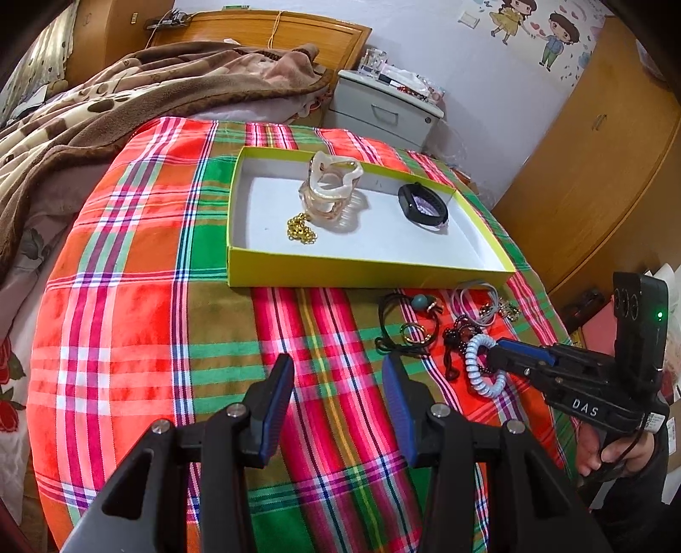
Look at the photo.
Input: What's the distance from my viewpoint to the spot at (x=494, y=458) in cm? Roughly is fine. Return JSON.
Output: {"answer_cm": 6}
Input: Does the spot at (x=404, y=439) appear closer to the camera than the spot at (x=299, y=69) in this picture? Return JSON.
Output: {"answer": true}
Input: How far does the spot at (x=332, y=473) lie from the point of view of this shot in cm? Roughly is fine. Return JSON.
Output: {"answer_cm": 11}
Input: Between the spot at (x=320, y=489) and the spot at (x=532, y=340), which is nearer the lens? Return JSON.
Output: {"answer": "spot at (x=320, y=489)"}
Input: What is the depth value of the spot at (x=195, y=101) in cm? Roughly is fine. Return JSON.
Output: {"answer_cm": 36}
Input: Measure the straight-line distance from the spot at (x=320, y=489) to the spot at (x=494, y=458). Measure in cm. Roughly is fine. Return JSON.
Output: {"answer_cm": 9}
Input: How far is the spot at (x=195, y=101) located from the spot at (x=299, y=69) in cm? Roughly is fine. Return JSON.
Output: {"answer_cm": 49}
